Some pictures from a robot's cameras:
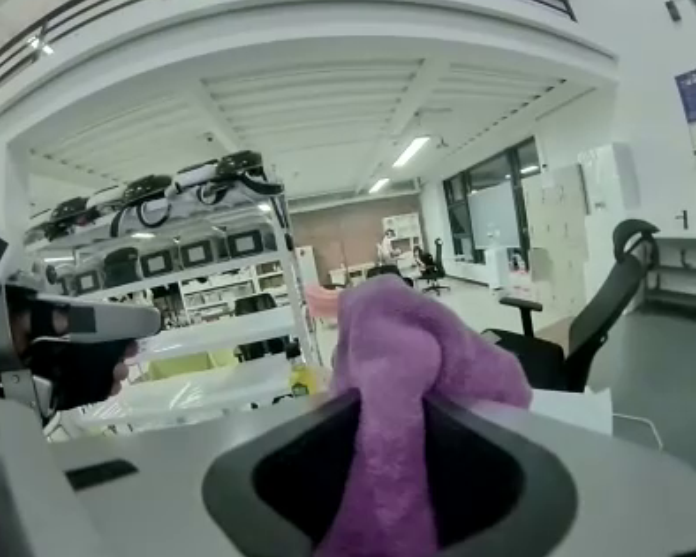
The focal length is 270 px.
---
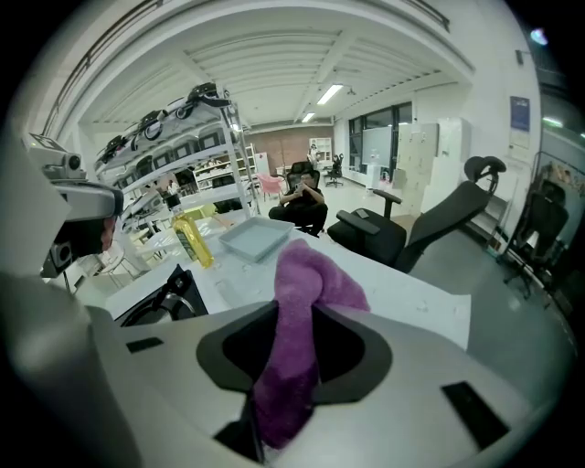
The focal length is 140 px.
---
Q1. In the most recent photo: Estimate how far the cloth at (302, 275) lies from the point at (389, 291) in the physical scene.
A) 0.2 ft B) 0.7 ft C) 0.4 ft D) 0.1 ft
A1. B) 0.7 ft

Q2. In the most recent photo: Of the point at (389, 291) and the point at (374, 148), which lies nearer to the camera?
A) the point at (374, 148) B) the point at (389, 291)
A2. B) the point at (389, 291)

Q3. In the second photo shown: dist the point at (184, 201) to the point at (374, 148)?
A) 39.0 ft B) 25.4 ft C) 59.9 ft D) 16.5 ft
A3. D) 16.5 ft

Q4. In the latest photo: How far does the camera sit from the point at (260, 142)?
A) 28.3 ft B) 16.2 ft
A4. B) 16.2 ft

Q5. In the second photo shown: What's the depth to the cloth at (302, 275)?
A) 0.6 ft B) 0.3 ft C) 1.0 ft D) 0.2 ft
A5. B) 0.3 ft

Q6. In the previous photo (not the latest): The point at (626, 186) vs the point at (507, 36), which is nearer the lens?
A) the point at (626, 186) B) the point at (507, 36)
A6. B) the point at (507, 36)

